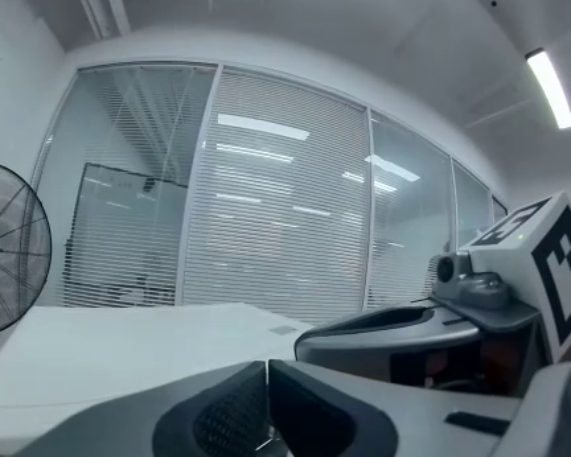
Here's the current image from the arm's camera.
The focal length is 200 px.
distance from camera to the spot at pixel column 382, row 165	137.6 cm
the spot at pixel column 217, row 151 distance to camera	102.2 cm
depth at the spot at pixel column 332, row 301	110.6 cm
the spot at pixel column 270, row 308 z distance from camera	98.9 cm
